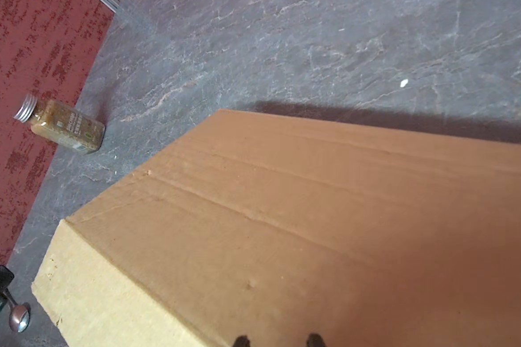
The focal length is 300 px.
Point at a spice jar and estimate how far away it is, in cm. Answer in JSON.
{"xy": [55, 120], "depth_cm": 46.0}
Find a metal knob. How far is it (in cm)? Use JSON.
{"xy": [19, 310], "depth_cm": 46.7}
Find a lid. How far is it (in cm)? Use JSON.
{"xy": [31, 99], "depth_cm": 44.0}
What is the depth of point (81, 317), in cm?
16.4
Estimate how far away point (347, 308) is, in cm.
11.2
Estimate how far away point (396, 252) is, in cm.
12.6
